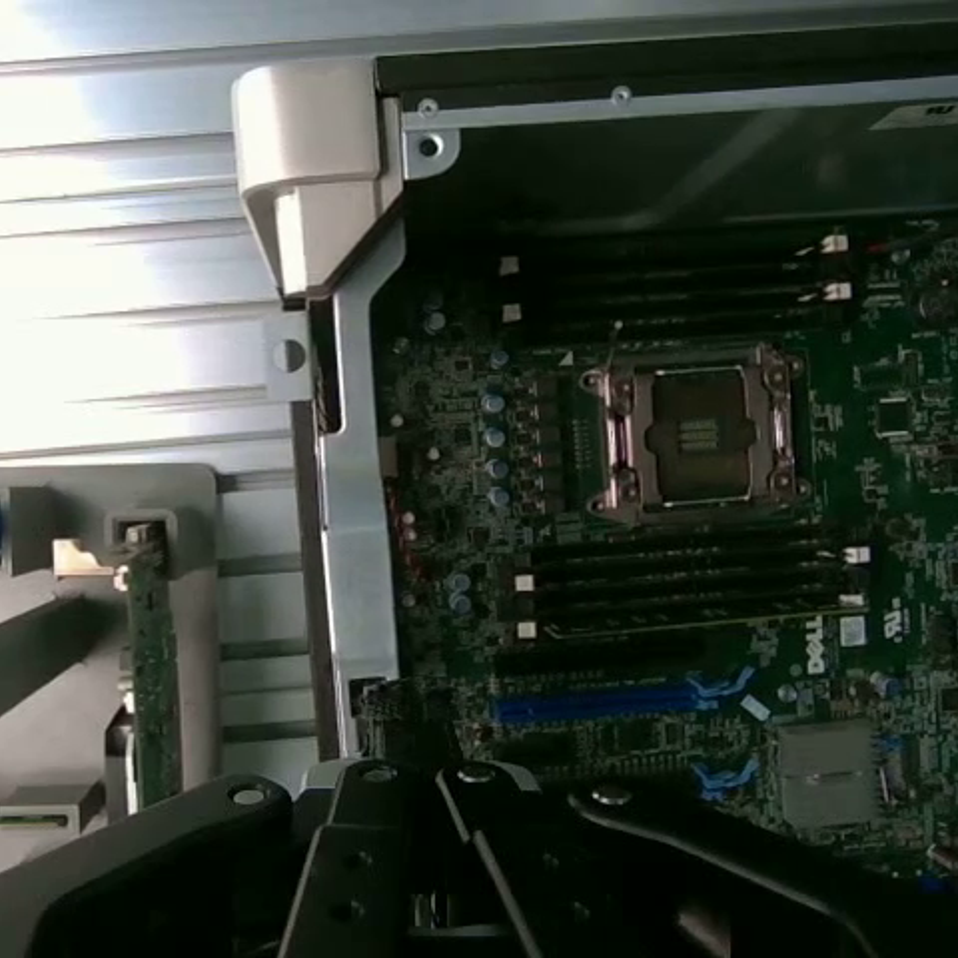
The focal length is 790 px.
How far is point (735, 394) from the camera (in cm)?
34.8
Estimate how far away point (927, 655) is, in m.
0.356
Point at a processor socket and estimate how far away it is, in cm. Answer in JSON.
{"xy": [697, 420], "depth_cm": 34.8}
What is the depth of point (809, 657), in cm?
35.5
